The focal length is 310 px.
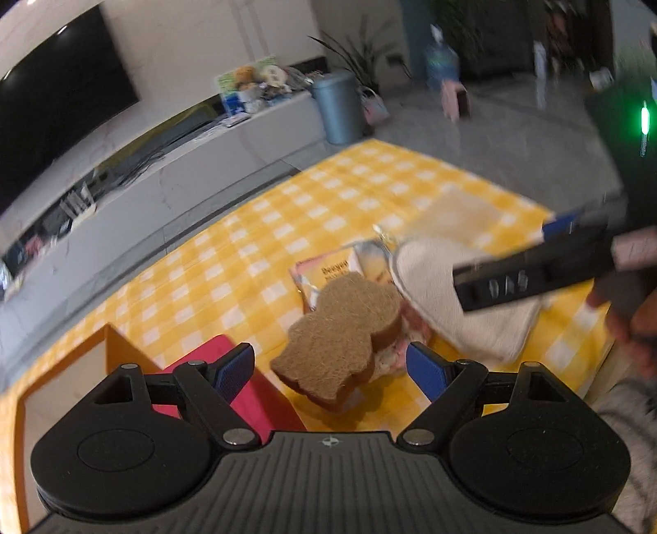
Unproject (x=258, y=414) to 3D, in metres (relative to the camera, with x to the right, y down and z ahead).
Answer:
(-0.039, 0.075, 0.151)

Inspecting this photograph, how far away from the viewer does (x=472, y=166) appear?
119.6 cm

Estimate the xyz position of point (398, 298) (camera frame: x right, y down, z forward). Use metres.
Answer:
(0.054, 0.019, 0.245)

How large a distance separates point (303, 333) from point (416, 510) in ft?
0.65

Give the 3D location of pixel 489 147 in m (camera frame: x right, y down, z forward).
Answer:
(0.782, -0.628, 1.285)

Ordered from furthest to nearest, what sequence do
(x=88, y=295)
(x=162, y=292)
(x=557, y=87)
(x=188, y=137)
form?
(x=557, y=87), (x=188, y=137), (x=88, y=295), (x=162, y=292)

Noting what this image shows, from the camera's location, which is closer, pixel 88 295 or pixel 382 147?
pixel 382 147

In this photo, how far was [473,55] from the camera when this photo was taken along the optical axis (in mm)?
1865

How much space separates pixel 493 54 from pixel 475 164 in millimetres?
1792

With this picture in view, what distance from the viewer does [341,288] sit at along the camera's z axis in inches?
10.14

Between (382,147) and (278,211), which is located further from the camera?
(382,147)

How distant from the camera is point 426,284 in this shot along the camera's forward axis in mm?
253

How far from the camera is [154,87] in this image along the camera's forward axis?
1244 mm

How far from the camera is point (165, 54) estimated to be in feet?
3.82

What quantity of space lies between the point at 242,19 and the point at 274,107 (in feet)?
2.07

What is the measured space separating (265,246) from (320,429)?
274 mm

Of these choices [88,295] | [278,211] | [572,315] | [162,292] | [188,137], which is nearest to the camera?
[572,315]

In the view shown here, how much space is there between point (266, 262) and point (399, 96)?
2.23 metres

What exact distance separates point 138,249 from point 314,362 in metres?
1.58

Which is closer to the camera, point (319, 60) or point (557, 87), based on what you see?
point (319, 60)

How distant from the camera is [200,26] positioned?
45.99 inches

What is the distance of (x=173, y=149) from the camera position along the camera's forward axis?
1481mm

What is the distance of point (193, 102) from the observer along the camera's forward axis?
4.680 feet
